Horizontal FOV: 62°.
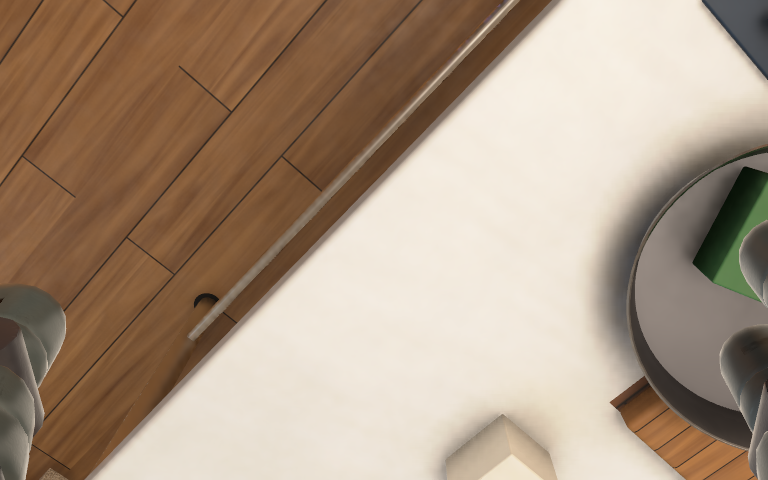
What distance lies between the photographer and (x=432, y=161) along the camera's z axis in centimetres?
53.4

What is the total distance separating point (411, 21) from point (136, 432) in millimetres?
870

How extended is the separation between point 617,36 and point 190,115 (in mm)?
971

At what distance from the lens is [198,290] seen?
142.2cm

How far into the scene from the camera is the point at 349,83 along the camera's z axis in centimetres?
124.4

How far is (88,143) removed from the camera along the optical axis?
130.3cm

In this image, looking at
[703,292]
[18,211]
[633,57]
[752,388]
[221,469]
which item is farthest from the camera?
[18,211]

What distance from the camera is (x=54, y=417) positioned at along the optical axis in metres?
1.563

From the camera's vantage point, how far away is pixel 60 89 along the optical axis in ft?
4.146

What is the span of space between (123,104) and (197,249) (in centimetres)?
33.2

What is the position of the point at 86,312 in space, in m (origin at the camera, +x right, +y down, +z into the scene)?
(-0.676, 0.165, 1.451)

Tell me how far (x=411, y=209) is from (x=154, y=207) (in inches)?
37.41

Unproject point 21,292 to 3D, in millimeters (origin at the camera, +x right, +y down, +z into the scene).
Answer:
(-70, 10, 123)

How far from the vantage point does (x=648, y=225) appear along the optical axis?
1.805ft

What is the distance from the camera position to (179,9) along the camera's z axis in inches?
47.31

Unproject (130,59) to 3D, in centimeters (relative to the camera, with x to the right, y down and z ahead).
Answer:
(-49.1, -35.0, 123.9)

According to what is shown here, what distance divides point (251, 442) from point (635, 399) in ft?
1.247

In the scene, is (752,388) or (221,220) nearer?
(752,388)

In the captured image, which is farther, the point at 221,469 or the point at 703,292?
the point at 221,469

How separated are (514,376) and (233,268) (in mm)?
913

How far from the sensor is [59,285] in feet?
4.682

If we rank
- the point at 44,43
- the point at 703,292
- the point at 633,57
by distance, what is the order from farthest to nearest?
1. the point at 44,43
2. the point at 703,292
3. the point at 633,57

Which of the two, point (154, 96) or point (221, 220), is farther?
point (221, 220)
